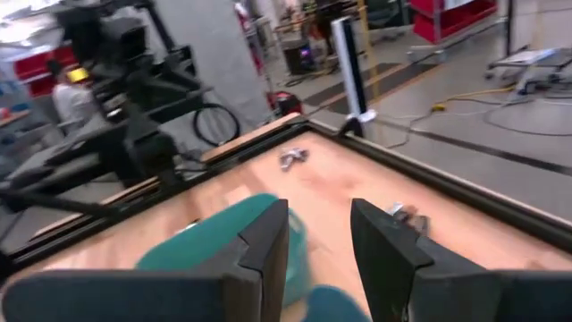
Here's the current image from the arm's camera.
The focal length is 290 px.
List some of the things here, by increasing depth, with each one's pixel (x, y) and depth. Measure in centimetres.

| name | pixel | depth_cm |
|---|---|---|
| teal plastic bin | [189, 248] | 39.9 |
| metal cart | [519, 64] | 239.7 |
| red storage bin | [453, 21] | 333.3 |
| metal cart | [443, 37] | 333.9 |

